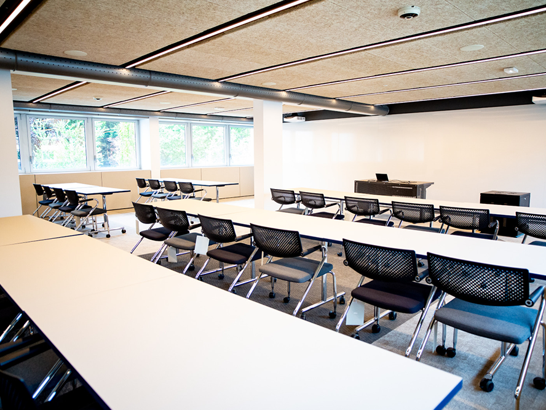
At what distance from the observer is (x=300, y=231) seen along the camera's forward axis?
340 cm

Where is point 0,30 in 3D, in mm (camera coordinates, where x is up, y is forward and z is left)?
(1608, 3529, 2514)

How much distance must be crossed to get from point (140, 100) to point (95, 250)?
20.1ft

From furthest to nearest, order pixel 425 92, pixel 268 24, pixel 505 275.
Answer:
pixel 425 92
pixel 268 24
pixel 505 275

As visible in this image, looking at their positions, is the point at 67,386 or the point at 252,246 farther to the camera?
the point at 252,246

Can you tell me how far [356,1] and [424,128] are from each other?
7.52 m

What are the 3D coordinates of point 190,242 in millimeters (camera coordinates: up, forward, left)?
(-405, 4125, 898)

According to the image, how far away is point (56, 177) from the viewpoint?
950cm

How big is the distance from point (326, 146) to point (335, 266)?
24.6 ft

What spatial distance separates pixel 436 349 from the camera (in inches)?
109

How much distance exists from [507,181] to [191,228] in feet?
24.5

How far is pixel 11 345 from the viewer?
1635mm

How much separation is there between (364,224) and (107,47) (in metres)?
3.34

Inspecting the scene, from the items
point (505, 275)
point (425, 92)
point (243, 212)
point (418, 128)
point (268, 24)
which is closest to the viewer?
point (505, 275)

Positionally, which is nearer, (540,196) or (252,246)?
(252,246)

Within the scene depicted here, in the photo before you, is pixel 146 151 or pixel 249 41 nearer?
pixel 249 41

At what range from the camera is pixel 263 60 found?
4.74 metres

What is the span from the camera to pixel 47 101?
28.6 ft

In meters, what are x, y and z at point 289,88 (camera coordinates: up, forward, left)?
(2.14, 6.95, -0.30)

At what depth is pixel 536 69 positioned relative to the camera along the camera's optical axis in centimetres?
525

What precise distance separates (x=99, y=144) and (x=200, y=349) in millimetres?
10816

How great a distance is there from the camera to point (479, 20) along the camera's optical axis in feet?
10.8

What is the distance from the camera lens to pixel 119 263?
8.17 ft
